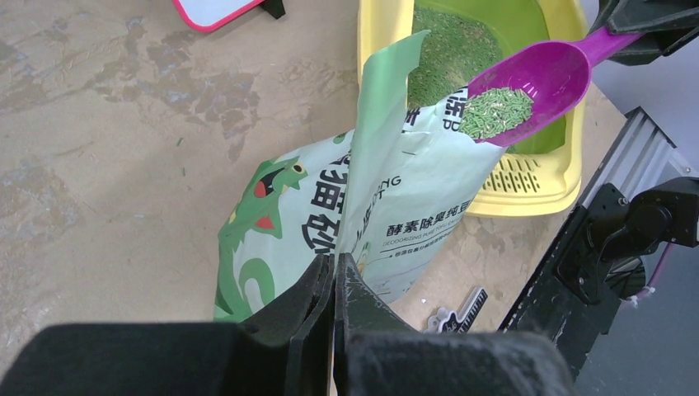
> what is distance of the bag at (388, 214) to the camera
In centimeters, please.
23.0cm
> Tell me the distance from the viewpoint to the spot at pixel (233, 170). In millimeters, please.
389mm
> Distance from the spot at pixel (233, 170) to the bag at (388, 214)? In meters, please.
0.226m
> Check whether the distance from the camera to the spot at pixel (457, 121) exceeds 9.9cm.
yes
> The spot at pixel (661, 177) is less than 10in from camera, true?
no
